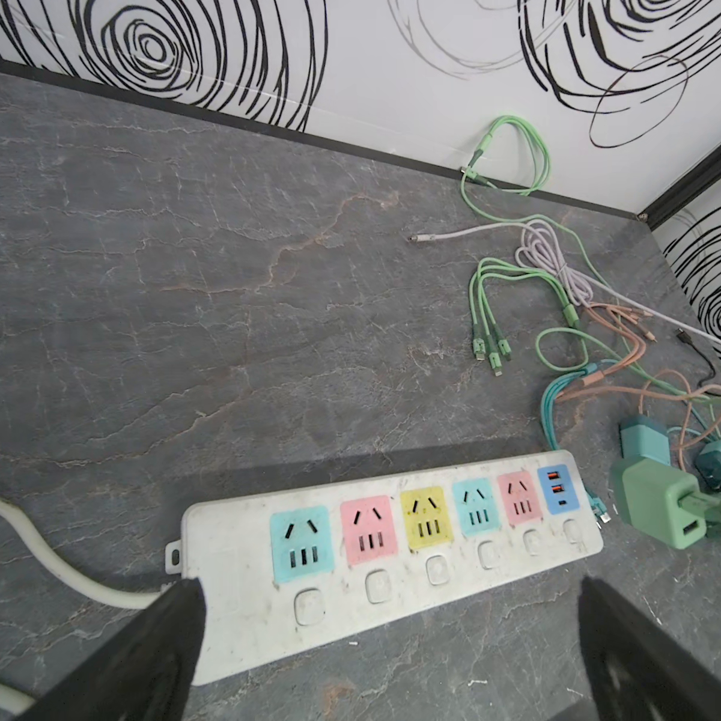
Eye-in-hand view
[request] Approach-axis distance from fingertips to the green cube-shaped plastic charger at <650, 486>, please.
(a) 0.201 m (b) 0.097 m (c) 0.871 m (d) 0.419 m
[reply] a
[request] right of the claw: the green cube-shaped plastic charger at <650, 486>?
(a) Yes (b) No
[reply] a
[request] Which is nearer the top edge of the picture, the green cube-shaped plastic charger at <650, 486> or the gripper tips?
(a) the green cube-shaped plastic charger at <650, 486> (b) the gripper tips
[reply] a
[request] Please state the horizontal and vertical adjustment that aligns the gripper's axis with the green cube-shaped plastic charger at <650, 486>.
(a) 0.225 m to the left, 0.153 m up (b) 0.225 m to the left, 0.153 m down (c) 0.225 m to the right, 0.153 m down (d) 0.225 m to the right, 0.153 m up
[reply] c
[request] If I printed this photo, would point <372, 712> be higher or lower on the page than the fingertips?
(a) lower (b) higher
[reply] a
